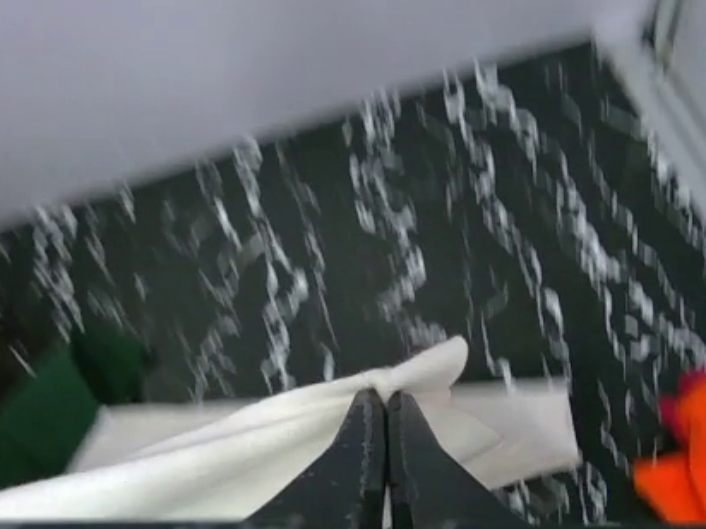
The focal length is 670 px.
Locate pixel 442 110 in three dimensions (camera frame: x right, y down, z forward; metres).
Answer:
(0.091, -0.153, 0.682)

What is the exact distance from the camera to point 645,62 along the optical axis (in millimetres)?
670

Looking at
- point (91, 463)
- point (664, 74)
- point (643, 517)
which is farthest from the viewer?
point (664, 74)

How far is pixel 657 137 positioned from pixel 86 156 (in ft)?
1.80

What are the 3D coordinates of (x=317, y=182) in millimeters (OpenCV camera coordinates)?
(-34, -80, 672)

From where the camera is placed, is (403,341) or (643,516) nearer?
(643,516)

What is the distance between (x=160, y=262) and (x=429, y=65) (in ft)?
1.09

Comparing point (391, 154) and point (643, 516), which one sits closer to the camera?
point (643, 516)

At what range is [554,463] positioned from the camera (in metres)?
0.49

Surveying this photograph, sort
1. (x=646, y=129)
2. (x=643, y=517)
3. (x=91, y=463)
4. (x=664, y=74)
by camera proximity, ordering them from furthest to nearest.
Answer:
(x=664, y=74)
(x=646, y=129)
(x=91, y=463)
(x=643, y=517)

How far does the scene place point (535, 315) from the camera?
55.6cm

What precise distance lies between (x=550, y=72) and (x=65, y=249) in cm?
52.0

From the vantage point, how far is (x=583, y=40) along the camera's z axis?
0.69 m

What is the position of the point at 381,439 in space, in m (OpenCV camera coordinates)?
(0.005, 0.030, 0.113)

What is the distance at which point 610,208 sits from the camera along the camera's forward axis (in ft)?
1.94

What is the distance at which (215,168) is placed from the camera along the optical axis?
2.321 ft

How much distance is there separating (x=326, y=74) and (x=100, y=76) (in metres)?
0.20

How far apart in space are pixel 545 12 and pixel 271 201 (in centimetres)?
32.6

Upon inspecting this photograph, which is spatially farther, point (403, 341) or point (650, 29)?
point (650, 29)

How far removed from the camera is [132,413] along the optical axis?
0.58 metres

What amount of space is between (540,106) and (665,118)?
118 millimetres

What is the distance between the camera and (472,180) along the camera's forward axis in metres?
0.64

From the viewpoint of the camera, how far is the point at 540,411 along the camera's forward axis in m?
0.51
